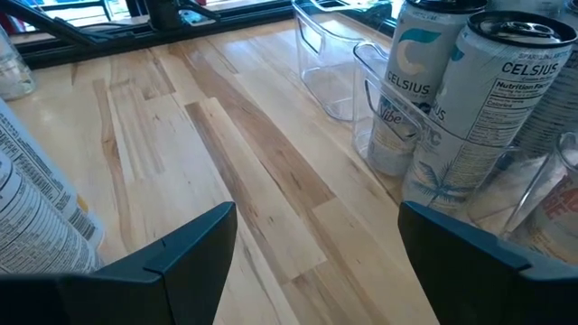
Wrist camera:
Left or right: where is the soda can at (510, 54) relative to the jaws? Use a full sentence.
Measured against the claw, the soda can at (510, 54) lies right.
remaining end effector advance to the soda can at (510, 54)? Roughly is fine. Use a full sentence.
The approach depth from the fingertips to the soda can at (510, 54) is about 8 cm.
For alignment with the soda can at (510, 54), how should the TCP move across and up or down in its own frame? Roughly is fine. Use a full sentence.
To center the soda can at (510, 54) on the tool axis, the gripper moves 11 cm right and 6 cm up.
